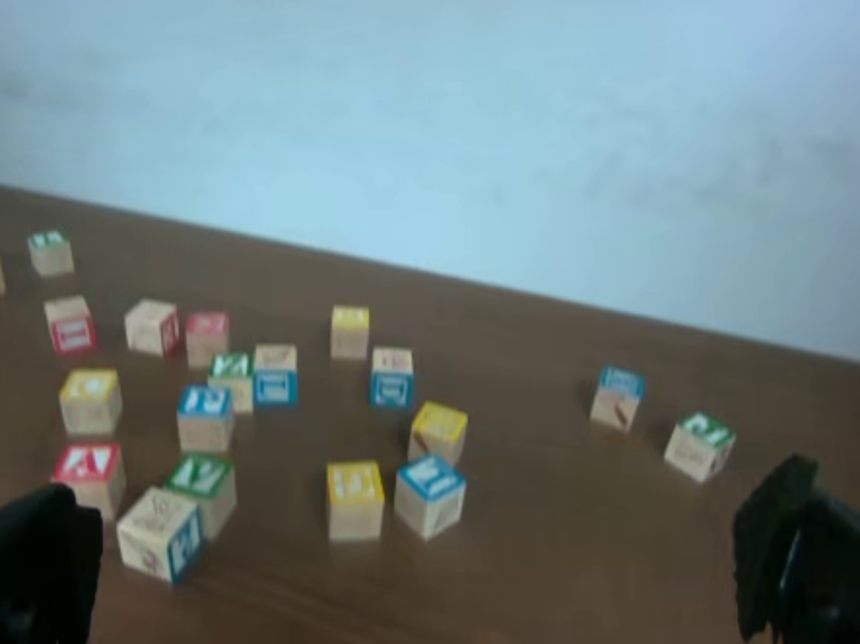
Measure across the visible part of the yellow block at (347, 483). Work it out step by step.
True span ≈ 3.1 cm
Endpoints: (329, 483), (381, 483)
Span in pixels = 381 - 329 = 52 px
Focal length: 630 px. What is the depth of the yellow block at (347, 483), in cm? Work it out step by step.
Depth = focal length · true span / span in pixels = 630 · 3.1 / 52 = 37.6 cm
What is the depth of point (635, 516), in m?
0.40
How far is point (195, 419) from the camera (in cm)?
41.1
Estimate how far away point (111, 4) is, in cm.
66.3
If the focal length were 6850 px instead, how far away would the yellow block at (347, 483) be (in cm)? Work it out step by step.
Depth = focal length · true span / span in pixels = 6850 · 3.1 / 52 = 408.4 cm
